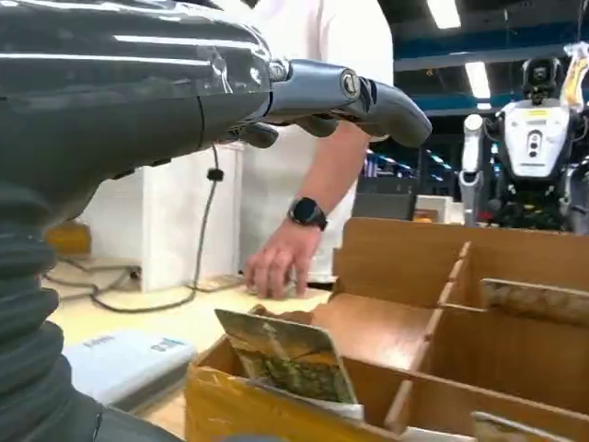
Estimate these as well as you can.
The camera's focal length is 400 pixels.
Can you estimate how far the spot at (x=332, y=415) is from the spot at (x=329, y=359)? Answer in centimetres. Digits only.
3.0

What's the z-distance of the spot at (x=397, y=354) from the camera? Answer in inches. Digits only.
9.2

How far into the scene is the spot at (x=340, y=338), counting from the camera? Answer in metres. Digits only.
0.251

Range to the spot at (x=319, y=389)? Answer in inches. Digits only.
5.9

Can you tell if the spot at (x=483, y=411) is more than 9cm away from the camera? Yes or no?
yes

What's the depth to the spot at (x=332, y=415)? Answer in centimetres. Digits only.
14.9

